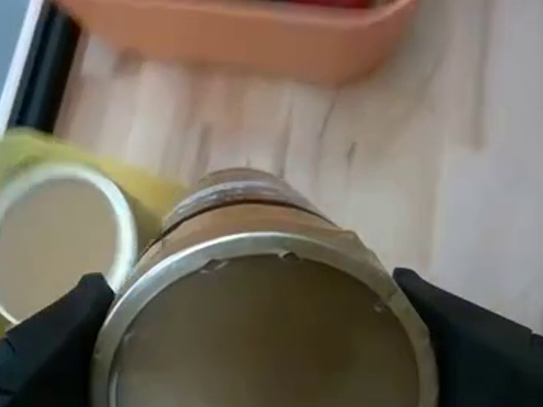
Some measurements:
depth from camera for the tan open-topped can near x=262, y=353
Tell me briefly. 0.082 meters.
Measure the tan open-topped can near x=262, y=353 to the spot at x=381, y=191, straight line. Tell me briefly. 0.198 meters or so.
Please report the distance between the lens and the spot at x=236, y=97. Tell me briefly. 0.289 meters.
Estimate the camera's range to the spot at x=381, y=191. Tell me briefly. That's 0.269 meters.
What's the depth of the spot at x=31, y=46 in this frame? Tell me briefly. Approximately 0.286 meters.
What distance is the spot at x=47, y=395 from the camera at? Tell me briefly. About 0.063 meters from the camera.
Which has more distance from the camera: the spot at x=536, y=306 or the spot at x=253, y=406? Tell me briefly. The spot at x=536, y=306 is further away.
